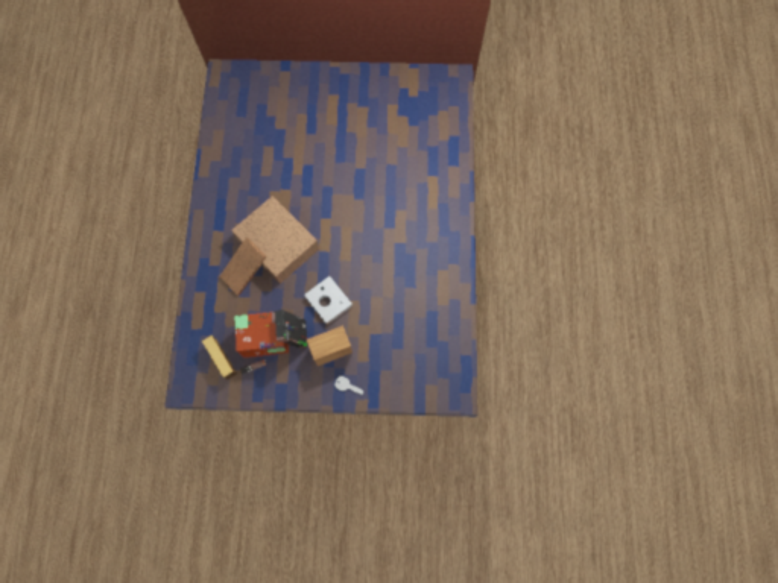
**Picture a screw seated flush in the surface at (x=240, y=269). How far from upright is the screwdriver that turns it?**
Roughly 35 degrees.

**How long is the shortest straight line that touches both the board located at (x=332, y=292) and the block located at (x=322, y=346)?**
Roughly 26mm.

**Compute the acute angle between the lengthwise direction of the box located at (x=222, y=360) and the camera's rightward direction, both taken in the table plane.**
Roughly 57 degrees.

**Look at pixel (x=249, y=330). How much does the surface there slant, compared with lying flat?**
Roughly 0 degrees.

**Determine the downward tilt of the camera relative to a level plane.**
Roughly 73 degrees.

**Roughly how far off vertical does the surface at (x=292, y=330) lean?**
Roughly 20 degrees.

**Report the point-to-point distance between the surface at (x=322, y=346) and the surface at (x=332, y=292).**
Roughly 117mm.

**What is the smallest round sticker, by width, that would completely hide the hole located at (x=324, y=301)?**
Roughly 22mm.

